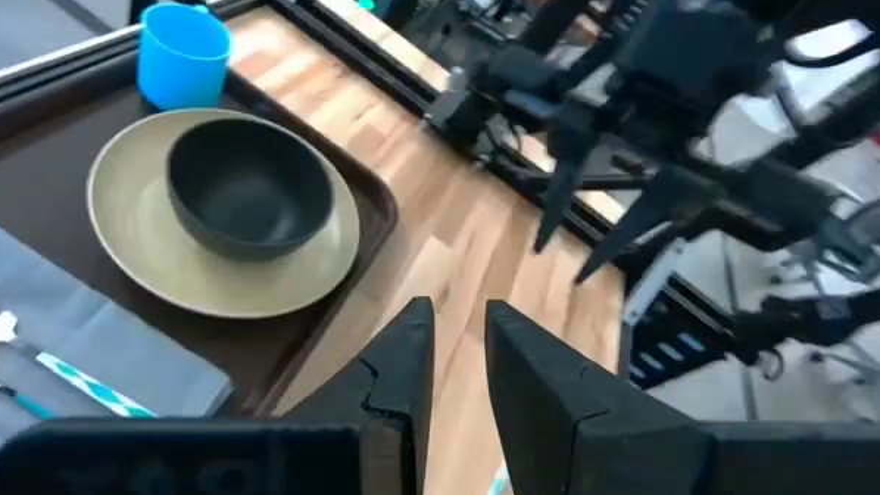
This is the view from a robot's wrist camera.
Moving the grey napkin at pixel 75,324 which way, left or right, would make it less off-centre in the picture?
right

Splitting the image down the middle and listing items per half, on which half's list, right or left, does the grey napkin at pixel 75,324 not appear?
right

